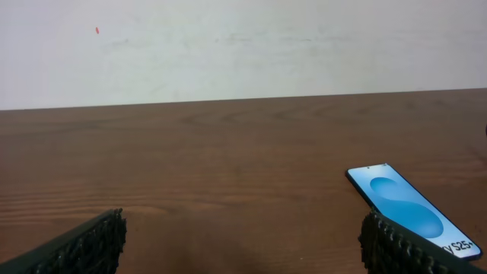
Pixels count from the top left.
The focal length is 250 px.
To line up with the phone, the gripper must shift right.
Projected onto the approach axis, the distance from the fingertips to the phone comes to nineteen centimetres.
